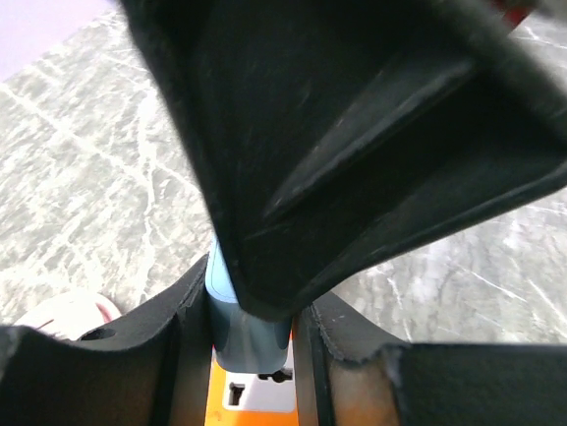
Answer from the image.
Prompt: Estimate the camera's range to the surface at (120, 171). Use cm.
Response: 33.5 cm

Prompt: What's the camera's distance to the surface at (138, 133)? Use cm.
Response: 36.8 cm

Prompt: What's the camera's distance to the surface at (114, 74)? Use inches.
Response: 17.6 in

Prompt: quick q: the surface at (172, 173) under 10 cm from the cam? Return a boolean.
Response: False

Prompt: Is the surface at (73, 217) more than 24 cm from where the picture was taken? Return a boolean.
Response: True

